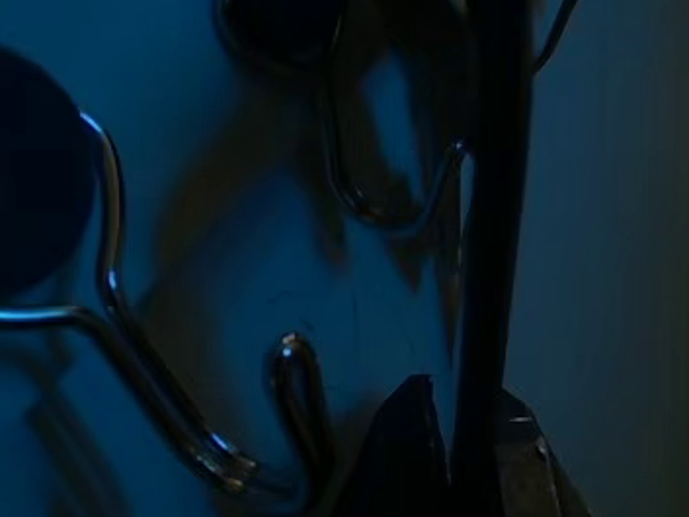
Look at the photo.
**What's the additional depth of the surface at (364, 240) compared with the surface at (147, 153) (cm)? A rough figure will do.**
3 cm.

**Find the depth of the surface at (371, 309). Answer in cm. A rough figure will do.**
12 cm.

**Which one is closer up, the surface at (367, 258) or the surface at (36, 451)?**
The surface at (36, 451).

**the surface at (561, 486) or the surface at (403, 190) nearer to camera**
The surface at (561, 486).

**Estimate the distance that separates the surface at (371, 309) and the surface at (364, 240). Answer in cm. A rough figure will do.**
1 cm.

